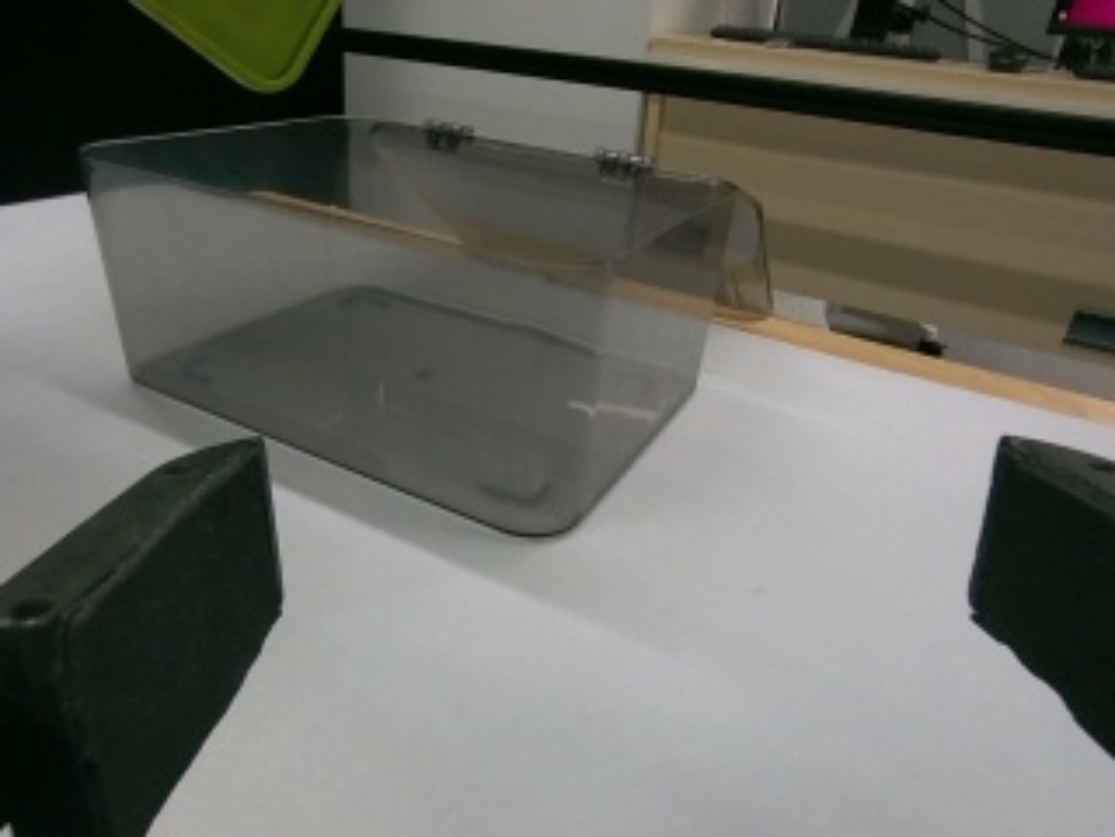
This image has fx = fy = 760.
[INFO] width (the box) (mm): 254
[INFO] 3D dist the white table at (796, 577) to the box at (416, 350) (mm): 148
